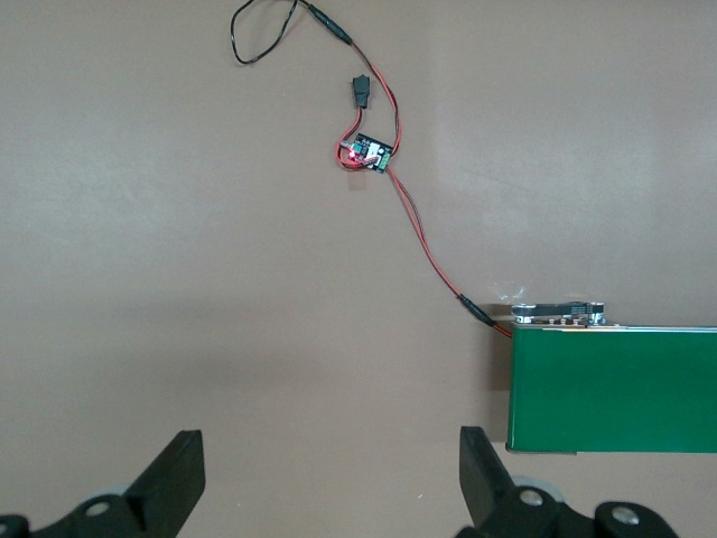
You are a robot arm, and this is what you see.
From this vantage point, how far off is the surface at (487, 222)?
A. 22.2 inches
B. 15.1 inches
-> A
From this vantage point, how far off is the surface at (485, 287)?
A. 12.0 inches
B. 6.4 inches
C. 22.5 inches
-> C
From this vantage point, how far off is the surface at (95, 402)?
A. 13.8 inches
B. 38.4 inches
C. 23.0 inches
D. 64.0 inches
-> C
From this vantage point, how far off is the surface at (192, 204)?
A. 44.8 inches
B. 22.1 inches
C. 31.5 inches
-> B
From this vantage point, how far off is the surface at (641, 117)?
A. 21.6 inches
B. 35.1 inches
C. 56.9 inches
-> A
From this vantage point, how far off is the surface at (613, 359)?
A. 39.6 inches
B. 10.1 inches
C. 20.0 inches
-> C
